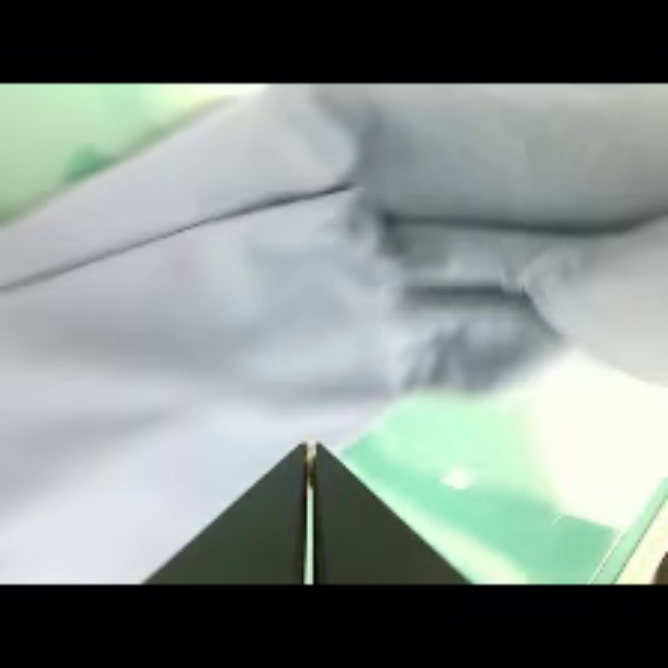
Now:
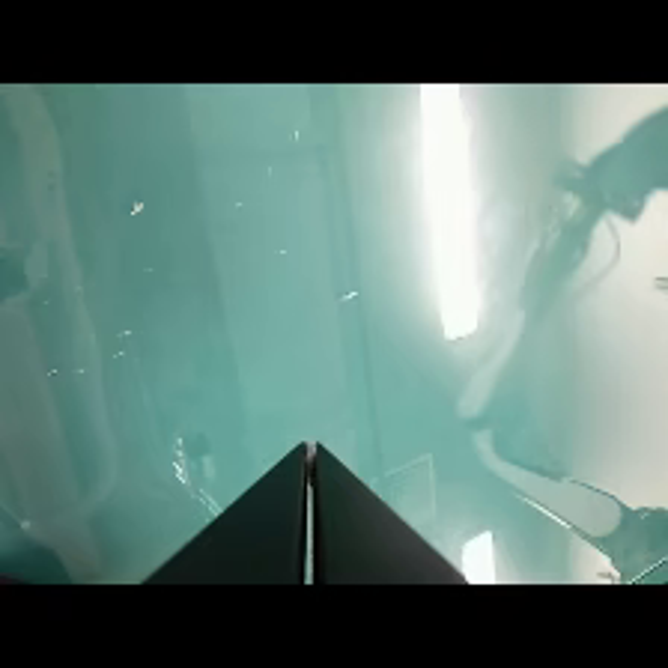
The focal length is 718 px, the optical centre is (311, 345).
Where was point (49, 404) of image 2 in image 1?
out of view
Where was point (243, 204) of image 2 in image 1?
out of view
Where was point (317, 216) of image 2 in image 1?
out of view
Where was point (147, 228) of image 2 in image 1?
out of view
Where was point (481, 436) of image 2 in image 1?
out of view
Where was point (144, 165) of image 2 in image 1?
out of view
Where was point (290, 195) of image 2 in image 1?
out of view
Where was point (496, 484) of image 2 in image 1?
out of view
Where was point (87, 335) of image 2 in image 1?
out of view
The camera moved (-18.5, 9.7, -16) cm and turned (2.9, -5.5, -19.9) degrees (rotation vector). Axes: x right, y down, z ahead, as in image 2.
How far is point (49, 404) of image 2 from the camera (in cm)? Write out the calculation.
Same point in image 1: out of view, so can't triangulate
Estimated depth ~ 35.8 cm
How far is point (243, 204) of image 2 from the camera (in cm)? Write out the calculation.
Same point in image 1: out of view, so can't triangulate
Estimated depth ~ 38.4 cm
